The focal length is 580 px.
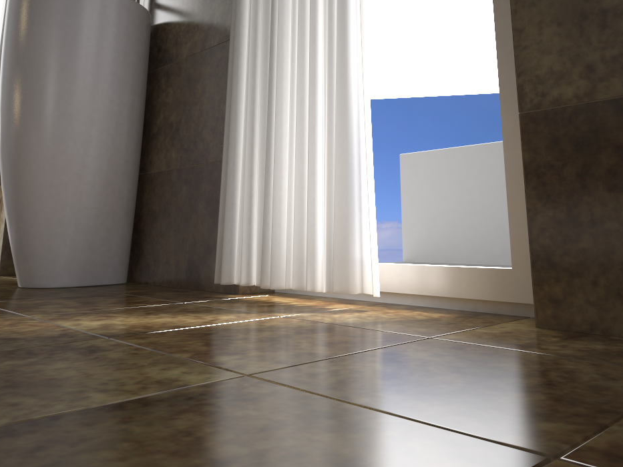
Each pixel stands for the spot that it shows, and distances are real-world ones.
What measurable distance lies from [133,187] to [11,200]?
1.14 feet

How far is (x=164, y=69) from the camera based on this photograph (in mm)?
1893

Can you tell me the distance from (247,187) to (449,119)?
14629mm

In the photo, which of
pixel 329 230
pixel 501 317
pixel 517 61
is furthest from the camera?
pixel 329 230

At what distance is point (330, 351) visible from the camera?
789 millimetres

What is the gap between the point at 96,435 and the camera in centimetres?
47

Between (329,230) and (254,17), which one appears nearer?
(329,230)

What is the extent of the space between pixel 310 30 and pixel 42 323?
0.82m

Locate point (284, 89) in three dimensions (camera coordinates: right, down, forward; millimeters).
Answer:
(-67, -351, 1385)

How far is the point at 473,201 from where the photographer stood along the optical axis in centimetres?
395

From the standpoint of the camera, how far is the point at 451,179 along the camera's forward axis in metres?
4.07

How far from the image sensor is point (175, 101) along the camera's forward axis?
183 cm

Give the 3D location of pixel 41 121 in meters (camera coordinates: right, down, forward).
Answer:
(-0.79, -0.32, 1.66)

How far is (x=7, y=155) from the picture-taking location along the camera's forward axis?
1714 mm

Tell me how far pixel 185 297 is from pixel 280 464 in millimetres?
1109

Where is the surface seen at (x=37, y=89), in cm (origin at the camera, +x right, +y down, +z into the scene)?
(-81, -42, 166)

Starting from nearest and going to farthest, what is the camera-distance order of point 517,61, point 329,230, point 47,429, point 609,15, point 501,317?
point 47,429, point 609,15, point 517,61, point 501,317, point 329,230

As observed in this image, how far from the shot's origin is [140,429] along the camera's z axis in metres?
0.49

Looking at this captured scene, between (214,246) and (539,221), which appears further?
(214,246)

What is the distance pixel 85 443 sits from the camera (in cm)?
45

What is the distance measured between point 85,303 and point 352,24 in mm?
869

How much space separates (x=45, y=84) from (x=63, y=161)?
234 millimetres

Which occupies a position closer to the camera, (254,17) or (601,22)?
(601,22)
